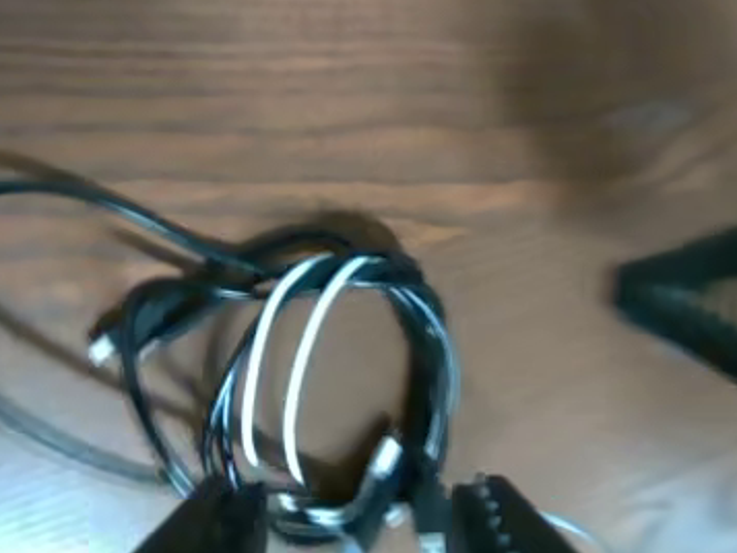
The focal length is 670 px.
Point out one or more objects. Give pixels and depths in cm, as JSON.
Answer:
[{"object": "coil", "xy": [310, 370], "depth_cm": 26.9}]

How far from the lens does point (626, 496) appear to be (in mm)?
368

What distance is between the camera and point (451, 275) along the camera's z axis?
1.003ft

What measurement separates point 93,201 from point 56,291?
0.108 feet

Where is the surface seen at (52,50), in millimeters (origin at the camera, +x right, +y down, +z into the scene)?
(-105, -75, 220)

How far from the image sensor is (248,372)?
0.25 meters

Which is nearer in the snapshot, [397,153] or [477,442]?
[397,153]

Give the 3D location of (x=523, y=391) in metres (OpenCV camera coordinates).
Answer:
(0.076, 0.056, 0.329)

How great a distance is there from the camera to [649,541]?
1.243 ft

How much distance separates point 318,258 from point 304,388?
52 mm

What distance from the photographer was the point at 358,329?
0.921 ft

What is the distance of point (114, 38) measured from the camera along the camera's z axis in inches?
9.07

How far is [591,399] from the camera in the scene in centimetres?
35.4

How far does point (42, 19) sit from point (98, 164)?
0.05 m

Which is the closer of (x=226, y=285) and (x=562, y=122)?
(x=226, y=285)

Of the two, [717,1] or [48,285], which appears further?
[717,1]

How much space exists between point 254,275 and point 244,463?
7.2 cm

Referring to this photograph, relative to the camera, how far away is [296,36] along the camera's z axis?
266 millimetres
